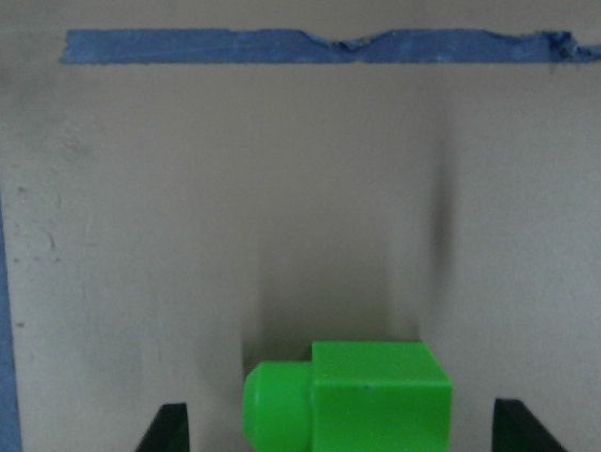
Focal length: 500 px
Measured from the camera, point (151, 298) is 0.164 m away.
The vector from point (177, 348) to point (132, 216) has a length of 0.046 m.
From where the picture was taken, point (203, 219) is about 0.160 m away.
